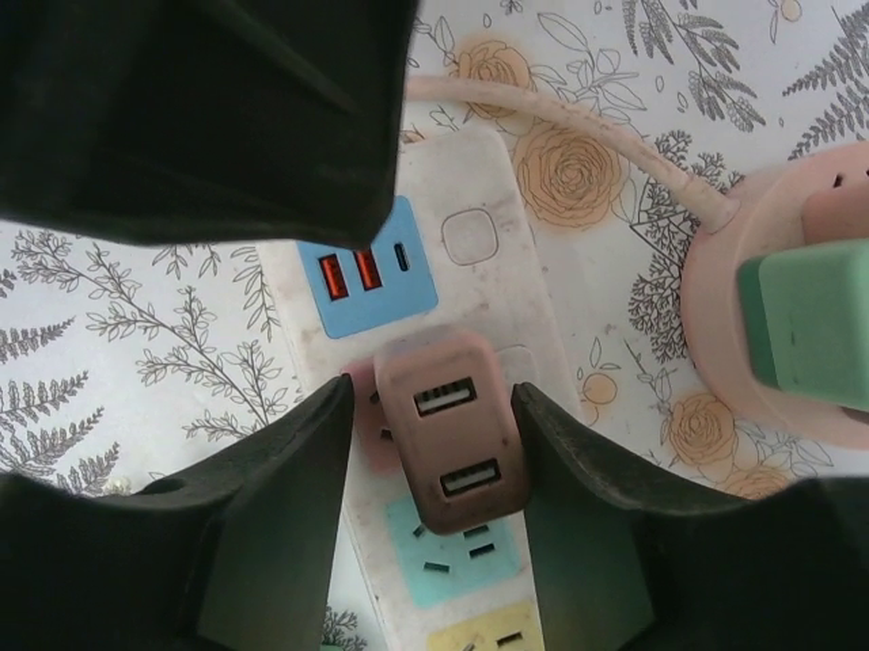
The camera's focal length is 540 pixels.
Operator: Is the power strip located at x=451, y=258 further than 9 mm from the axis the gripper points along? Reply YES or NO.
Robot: YES
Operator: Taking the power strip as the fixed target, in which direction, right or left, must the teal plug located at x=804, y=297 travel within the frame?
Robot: left
